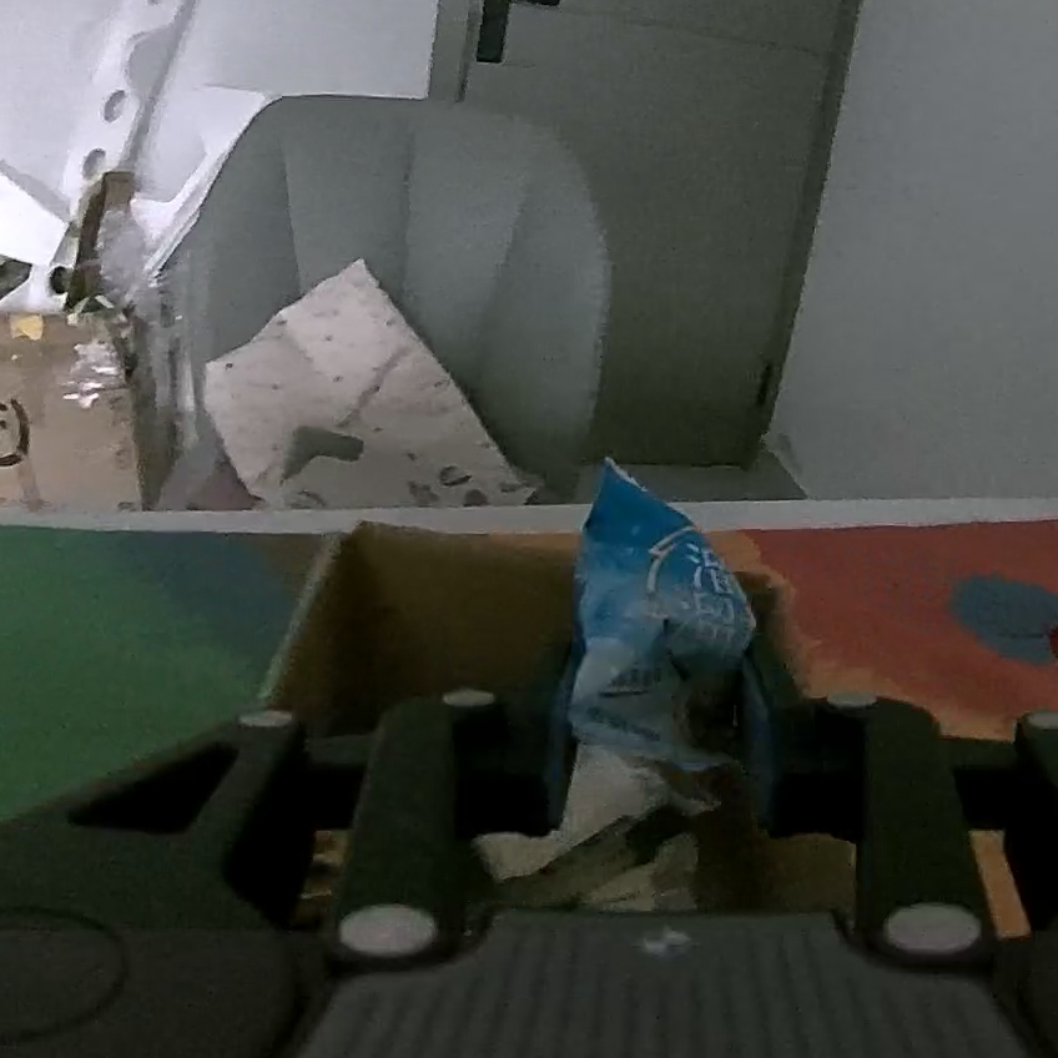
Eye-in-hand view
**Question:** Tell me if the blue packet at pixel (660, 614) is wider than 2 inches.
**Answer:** No

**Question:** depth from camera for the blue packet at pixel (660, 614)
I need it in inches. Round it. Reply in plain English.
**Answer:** The z-distance from the camera to the blue packet at pixel (660, 614) is 6 inches.

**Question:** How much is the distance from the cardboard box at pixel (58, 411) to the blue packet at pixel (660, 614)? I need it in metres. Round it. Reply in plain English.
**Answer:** The blue packet at pixel (660, 614) lies at a distance from the cardboard box at pixel (58, 411) of about 1.75 metres.

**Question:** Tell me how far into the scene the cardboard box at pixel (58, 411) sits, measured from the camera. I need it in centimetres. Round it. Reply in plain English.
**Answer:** The cardboard box at pixel (58, 411) has a depth from the camera of 148 centimetres.

